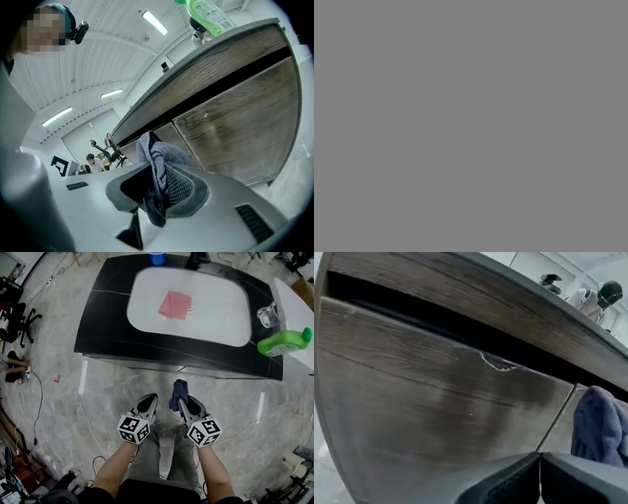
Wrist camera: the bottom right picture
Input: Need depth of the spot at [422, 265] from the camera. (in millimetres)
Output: 145 millimetres
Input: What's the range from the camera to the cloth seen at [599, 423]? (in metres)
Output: 0.108 metres
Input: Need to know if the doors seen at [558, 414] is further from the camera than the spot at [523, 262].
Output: No
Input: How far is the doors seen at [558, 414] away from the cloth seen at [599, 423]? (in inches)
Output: 4.3 inches
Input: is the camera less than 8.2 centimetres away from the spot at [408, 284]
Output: No
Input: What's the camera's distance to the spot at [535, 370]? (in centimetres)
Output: 18.6 centimetres
